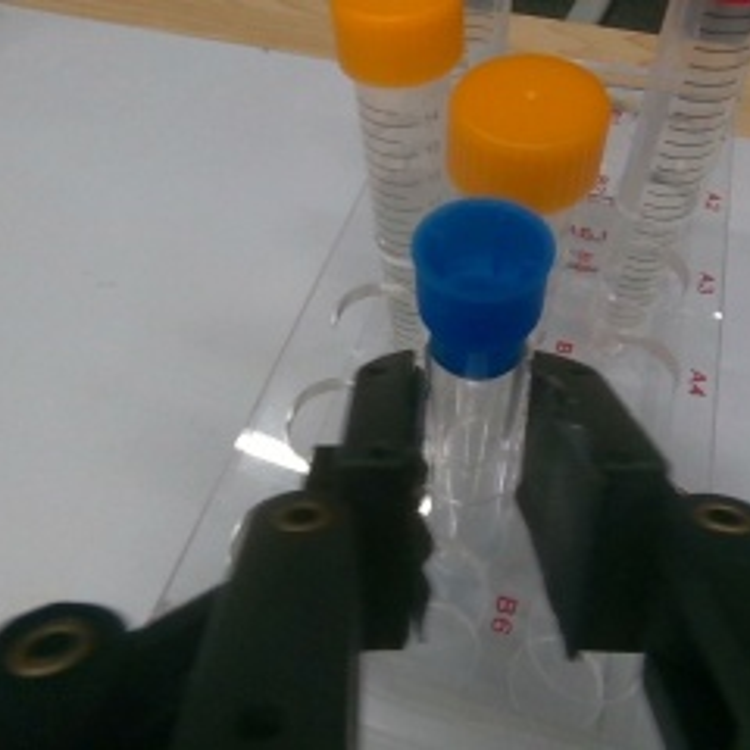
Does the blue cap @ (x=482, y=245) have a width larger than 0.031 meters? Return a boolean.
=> false
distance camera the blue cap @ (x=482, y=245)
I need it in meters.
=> 0.069 meters
